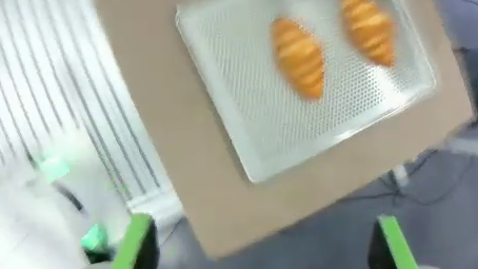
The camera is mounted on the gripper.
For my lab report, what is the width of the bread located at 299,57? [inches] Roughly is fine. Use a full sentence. The estimated width of the bread located at 299,57 is 3 in.
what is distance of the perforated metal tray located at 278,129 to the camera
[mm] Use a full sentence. The distance from the camera to the perforated metal tray located at 278,129 is 616 mm.
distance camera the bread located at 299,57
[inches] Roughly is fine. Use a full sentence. In this image, the depth of the bread located at 299,57 is roughly 23 in.
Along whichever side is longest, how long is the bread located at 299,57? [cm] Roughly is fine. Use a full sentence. From one end to the other, the bread located at 299,57 is roughly 13 cm.
